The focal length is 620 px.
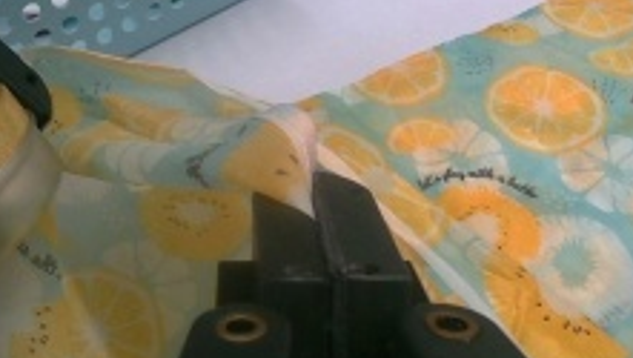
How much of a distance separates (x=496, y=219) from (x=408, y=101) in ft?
0.237

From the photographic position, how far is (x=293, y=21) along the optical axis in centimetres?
35.3

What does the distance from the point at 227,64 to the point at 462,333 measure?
28.1 cm

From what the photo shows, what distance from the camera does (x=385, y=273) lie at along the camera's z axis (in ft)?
0.267

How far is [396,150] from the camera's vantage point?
0.291 m

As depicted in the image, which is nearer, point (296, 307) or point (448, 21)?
point (296, 307)

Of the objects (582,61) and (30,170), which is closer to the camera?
(30,170)

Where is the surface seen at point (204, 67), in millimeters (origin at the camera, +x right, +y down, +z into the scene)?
(-61, -60, 333)

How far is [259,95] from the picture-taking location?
1.045 feet

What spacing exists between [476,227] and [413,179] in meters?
0.035

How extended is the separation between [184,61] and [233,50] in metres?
0.027

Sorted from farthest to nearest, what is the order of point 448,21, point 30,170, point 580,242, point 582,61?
point 448,21 > point 582,61 > point 580,242 > point 30,170

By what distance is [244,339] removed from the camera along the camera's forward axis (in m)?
0.069

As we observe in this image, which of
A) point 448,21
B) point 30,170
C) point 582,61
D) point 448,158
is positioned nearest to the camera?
point 30,170

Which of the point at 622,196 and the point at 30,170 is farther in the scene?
the point at 622,196

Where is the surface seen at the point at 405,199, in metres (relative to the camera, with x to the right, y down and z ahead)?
(0.037, 0.009, 0.270)

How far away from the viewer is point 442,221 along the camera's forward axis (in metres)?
0.264

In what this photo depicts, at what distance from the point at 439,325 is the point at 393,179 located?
206 millimetres

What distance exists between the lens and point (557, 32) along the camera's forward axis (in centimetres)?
32.9

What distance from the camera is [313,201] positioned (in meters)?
0.110

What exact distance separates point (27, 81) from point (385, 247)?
0.125 m

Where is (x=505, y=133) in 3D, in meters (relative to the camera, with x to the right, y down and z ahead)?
(0.085, -0.021, 0.295)

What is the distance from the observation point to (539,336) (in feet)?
0.768
